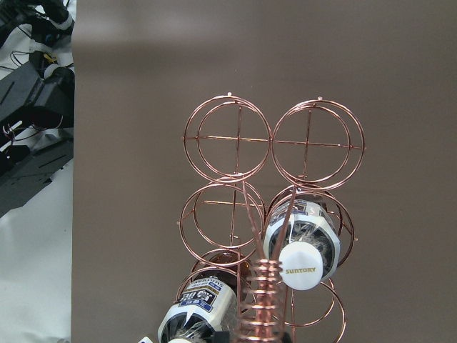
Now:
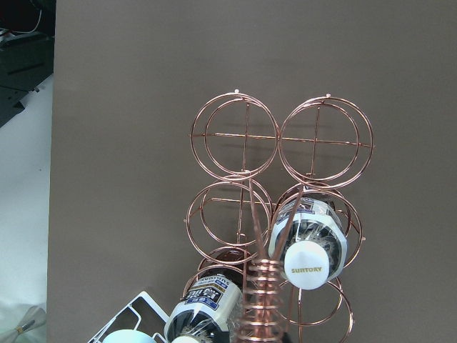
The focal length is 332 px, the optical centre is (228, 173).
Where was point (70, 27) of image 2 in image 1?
[85, 134]
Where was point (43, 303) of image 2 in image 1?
[68, 337]
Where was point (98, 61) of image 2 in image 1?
[108, 161]
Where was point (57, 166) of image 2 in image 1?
[77, 240]
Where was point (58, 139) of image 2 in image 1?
[78, 220]
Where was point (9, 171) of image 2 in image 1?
[41, 230]
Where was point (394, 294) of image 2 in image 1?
out of view
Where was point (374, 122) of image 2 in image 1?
hidden
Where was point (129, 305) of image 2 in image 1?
out of view
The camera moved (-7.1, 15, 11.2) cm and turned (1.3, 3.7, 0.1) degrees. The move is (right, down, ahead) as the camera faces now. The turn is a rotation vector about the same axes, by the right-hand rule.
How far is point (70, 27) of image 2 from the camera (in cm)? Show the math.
Match in image 1: (85, 134)
Lens distortion: small
With the camera's turn undone = (85, 134) rotated by (-1.3, -3.7, -0.1) degrees = (59, 141)
Parallax in y = 141 − 27 = 114 px
Pixels from centre = 141 − 173 = -32 px
Depth = (focal length × move down − pixels from centre × move ahead) ÷ parallax = (332 × 15 − (-32) × 11.2) ÷ 114 = (4980 − (-358.4)) ÷ 114 = 5338.4 ÷ 114 = 46.8 cm
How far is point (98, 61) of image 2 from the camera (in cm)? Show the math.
Match in image 1: (108, 161)
Lens distortion: small
With the camera's turn undone = (108, 161) rotated by (-1.3, -3.7, -0.1) degrees = (83, 169)
Parallax in y = 169 − 61 = 108 px
Pixels from centre = 169 − 173 = -4 px
Depth = (focal length × move down − pixels from centre × move ahead) ÷ parallax = (332 × 15 − (-4) × 11.2) ÷ 108 = (4980 − (-44.8)) ÷ 108 = 5024.8 ÷ 108 = 46.5 cm
